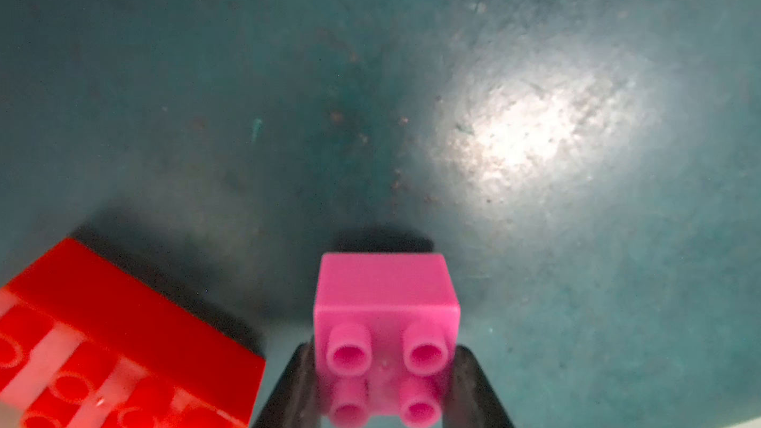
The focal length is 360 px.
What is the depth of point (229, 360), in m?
0.093
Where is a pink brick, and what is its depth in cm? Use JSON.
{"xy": [387, 310], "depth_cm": 7.5}
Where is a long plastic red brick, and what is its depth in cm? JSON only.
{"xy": [114, 370], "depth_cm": 7.8}
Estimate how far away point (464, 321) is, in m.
0.105
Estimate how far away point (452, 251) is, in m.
0.096
